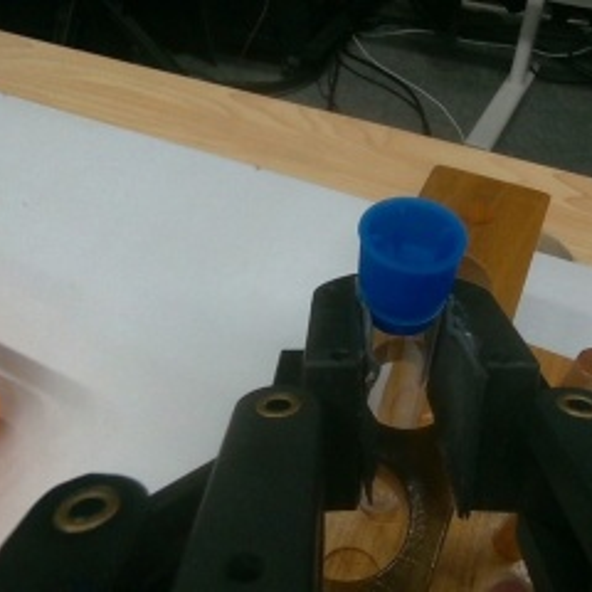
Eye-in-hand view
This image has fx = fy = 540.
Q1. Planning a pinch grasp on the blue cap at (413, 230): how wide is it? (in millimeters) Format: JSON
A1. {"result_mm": 13}

